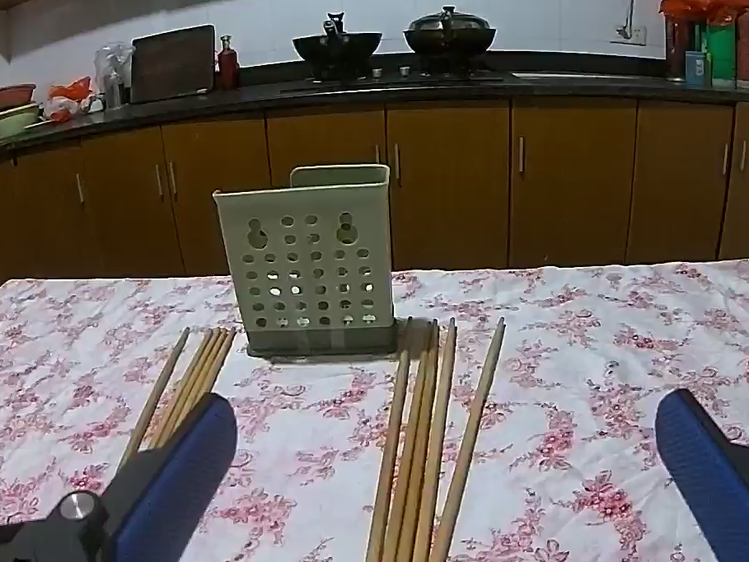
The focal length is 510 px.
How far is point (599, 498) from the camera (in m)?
0.261
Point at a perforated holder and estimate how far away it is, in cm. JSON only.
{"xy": [311, 245], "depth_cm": 37.2}
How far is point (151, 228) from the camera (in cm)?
158.2
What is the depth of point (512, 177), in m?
1.582
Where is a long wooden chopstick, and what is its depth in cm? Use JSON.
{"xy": [421, 380], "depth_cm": 36.9}
